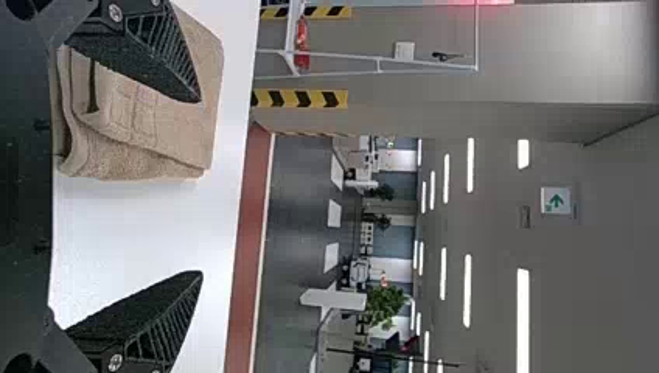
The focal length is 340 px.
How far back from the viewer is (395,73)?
7.203 feet

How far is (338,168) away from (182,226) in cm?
725.0

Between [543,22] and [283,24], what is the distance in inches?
66.54

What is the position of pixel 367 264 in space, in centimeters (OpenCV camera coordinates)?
(96.9, 234.1, 989.4)

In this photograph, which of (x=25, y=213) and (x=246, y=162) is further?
(x=246, y=162)

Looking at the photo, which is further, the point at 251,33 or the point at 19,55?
the point at 251,33

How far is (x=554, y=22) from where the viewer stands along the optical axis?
209.4cm

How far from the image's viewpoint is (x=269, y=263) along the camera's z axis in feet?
11.24

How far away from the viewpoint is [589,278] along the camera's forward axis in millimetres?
2580

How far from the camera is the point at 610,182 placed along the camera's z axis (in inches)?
95.35

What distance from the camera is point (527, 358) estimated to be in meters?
3.47

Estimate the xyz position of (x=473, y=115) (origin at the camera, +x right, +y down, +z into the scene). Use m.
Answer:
(0.954, -0.477, 2.312)

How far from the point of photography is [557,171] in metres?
3.15

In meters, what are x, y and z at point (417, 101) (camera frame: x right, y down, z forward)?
(0.532, -0.535, 2.165)

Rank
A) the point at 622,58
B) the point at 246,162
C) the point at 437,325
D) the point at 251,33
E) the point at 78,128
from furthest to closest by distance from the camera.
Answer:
1. the point at 437,325
2. the point at 246,162
3. the point at 622,58
4. the point at 251,33
5. the point at 78,128

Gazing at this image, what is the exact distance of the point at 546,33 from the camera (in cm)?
209.0

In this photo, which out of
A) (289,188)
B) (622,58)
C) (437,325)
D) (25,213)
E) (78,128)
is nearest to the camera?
(25,213)

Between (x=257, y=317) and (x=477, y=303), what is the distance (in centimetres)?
383.5

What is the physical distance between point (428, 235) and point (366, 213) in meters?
3.82

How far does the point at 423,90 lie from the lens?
2155mm

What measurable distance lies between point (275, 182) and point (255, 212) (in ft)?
2.20

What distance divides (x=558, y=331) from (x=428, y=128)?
2164mm

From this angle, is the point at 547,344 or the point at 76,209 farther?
the point at 547,344
